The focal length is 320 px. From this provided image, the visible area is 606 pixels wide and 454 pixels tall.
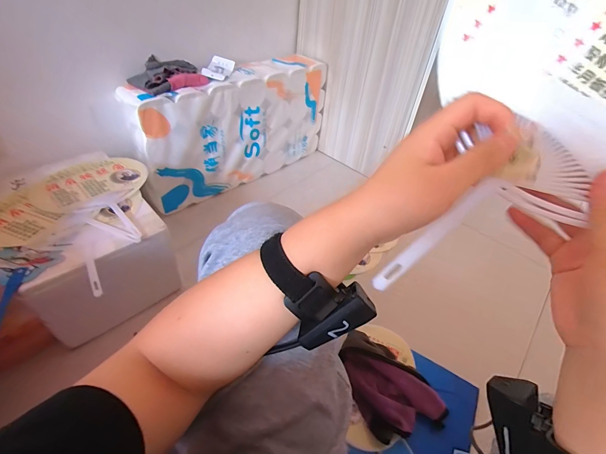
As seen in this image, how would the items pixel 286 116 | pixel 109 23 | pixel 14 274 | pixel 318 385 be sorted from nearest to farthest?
1. pixel 318 385
2. pixel 14 274
3. pixel 109 23
4. pixel 286 116

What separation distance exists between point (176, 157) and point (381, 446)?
0.783 metres

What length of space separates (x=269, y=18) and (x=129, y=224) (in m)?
0.820

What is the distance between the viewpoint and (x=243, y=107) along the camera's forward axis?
88.6 cm

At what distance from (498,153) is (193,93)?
29.81 inches

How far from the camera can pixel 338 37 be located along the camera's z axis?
953 millimetres

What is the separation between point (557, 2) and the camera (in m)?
0.186

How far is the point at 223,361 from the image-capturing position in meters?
0.252

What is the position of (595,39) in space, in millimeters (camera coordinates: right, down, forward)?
(170, -109, 182)

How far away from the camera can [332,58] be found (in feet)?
3.320

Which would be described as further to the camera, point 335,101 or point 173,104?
point 335,101

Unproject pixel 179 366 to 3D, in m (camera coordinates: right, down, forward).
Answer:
(-0.097, 0.109, 0.250)

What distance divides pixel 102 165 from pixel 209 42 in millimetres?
499

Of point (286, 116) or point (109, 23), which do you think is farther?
point (286, 116)

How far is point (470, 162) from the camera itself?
0.640 ft

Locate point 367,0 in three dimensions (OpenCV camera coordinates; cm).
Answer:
(17.5, -61.6, 84.4)

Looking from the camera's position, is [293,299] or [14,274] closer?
[293,299]

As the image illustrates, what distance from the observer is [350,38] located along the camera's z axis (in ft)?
3.035

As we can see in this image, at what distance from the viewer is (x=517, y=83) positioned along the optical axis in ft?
0.668

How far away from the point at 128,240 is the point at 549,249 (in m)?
0.607

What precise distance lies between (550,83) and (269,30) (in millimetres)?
1048

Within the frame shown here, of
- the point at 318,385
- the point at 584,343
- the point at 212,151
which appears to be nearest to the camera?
the point at 584,343

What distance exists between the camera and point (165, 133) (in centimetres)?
77.3
